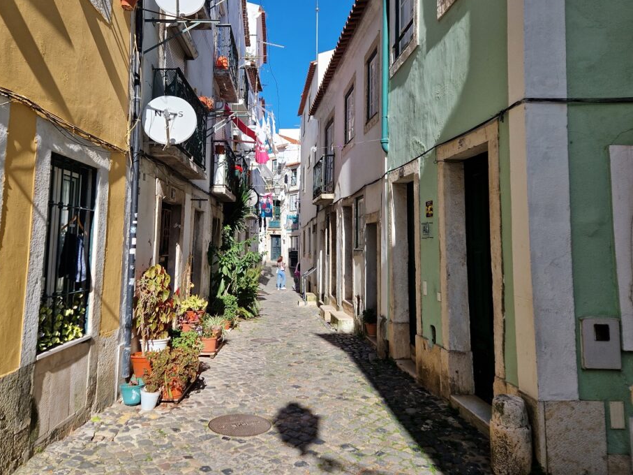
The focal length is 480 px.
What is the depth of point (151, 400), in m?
5.723
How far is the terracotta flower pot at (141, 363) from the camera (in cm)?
635.9
